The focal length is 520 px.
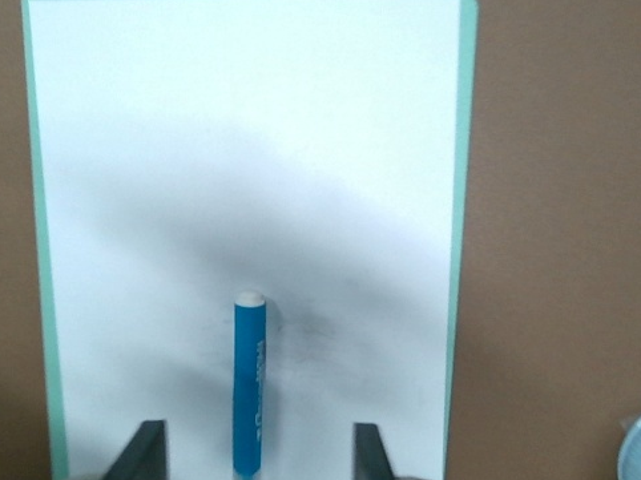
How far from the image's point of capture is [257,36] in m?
0.26

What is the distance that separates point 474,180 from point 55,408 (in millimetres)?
259

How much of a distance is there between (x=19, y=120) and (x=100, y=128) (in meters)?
0.04

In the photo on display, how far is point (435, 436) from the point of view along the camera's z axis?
0.28 metres

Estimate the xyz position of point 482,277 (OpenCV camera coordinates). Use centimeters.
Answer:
(8.5, 2.0, 27.5)

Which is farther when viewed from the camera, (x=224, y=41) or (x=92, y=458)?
(x=92, y=458)

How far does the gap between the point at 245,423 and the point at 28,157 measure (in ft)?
0.59

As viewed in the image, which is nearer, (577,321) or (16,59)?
(16,59)

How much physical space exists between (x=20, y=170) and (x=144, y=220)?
0.228 ft

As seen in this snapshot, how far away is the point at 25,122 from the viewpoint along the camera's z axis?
0.849 ft

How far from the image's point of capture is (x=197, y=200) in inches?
10.43

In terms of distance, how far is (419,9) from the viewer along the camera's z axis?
25.8 centimetres

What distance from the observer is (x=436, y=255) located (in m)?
0.27

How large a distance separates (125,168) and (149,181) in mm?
14

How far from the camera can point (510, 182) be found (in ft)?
0.89

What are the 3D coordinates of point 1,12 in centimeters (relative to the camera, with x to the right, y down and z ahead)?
(-15.9, -11.4, 25.3)

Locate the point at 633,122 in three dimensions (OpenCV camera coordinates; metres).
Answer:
(0.158, -0.059, 0.268)

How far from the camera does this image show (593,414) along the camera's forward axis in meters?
0.28

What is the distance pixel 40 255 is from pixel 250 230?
114 millimetres

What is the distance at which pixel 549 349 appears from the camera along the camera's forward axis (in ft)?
0.92
